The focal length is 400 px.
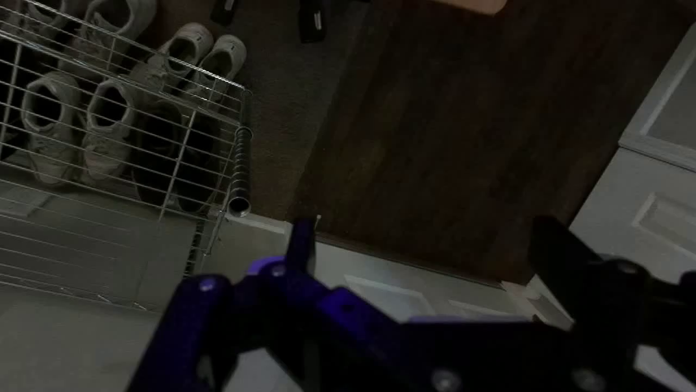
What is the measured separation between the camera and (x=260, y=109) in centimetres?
129.5

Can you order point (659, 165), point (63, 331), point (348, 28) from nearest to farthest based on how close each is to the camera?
1. point (63, 331)
2. point (348, 28)
3. point (659, 165)

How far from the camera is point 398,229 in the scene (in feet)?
5.34

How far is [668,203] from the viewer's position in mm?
1489

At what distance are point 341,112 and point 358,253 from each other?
0.54m

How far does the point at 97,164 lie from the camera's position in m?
0.92

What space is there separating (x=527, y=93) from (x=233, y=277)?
1220mm

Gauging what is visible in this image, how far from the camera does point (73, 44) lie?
0.88 m

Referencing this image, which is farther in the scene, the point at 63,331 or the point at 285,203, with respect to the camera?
the point at 285,203

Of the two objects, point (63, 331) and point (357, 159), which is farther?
point (357, 159)

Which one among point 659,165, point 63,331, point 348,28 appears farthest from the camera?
point 659,165

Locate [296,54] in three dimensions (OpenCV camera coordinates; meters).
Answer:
(-0.169, -0.449, 1.248)

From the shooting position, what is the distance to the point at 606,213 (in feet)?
5.57

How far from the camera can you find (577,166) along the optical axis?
66.40 inches

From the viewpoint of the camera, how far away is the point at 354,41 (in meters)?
1.27

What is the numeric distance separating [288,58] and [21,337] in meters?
0.95

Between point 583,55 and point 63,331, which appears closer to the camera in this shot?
point 63,331

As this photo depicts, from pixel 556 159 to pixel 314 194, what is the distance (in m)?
1.01

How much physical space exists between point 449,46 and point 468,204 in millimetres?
636

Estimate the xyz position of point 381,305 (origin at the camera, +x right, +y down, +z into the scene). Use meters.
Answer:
(0.100, 0.338, 1.255)

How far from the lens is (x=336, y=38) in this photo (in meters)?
1.25

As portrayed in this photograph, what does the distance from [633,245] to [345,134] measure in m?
1.21

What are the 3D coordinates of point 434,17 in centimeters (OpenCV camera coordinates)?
(27.4, -58.8, 130.0)
